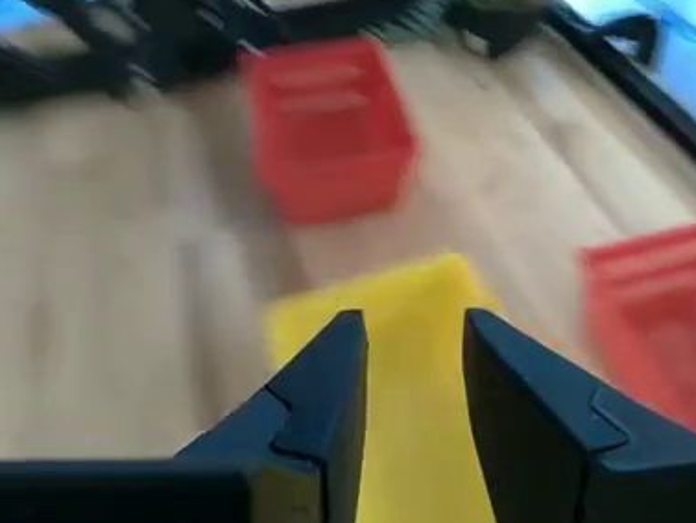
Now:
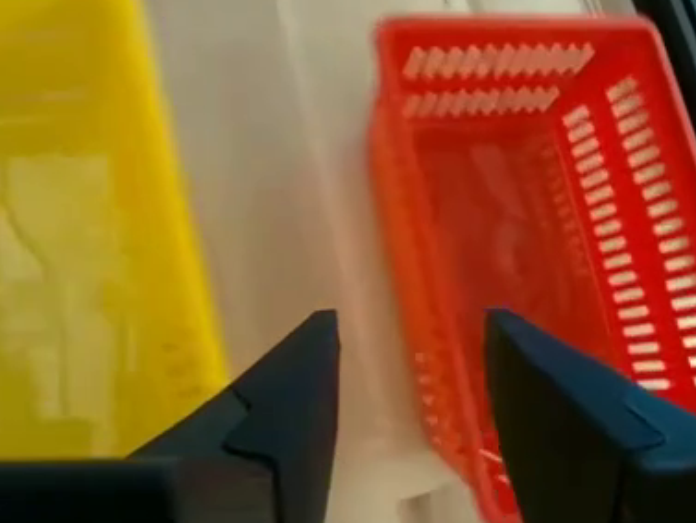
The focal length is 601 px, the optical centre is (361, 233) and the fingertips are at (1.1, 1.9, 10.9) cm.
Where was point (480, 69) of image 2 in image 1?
[645, 265]
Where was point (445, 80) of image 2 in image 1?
[627, 276]
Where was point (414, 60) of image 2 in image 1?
[604, 269]
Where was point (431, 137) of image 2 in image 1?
[629, 315]
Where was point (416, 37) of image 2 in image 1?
[601, 257]
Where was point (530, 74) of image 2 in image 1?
[677, 262]
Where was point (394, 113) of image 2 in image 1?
[604, 296]
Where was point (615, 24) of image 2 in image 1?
out of view
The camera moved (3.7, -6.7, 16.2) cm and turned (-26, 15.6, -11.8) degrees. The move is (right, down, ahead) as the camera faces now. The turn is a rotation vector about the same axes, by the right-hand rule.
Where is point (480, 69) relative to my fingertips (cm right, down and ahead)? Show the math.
Same point in image 1: (645, 265)
Lens distortion: small, but the parallax is too slight for a reliable depth
Depth by eye ≈ 21.8 cm
Right of the camera = (x − centre x) × depth ÷ focal length = (480 − 361) × 21.8 ÷ 601 = 4.3 cm
Down from the camera = (y − centre y) × depth ÷ focal length = (69 − 233) × 21.8 ÷ 601 = -5.9 cm
Offset = (right, down, depth) − fingertips = (4.3, -5.9, 21.8) − (1.1, 1.9, 10.9) = (3.2, -7.8, 10.9) cm
Between the fingers? no
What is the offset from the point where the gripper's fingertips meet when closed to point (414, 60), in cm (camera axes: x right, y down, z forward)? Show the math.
Same point in image 1: (604, 269)
Lens distortion: small
With the camera's turn undone = (604, 269) rotated by (26, -15.6, 11.8) degrees = (452, 25)
Shift in x = 452 − 414 = 38 px
Pixels from centre = 452 − 361 = 91 px
Depth = (focal length × move right − pixels from centre × move ahead) ÷ shift = (601 × 3.7 − 91 × 16.2) ÷ 38 = (2223.7 − 1474.2) ÷ 38 = 749.5 ÷ 38 = 19.7 cm
Right of the camera = (x − centre x) × depth ÷ focal length = (414 − 361) × 19.7 ÷ 601 = 1.7 cm
Down from the camera = (y − centre y) × depth ÷ focal length = (60 − 233) × 19.7 ÷ 601 = -5.7 cm
Offset = (right, down, depth) − fingertips = (1.7, -5.7, 19.7) − (1.1, 1.9, 10.9) = (0.6, -7.6, 8.8) cm
Between the fingers? no
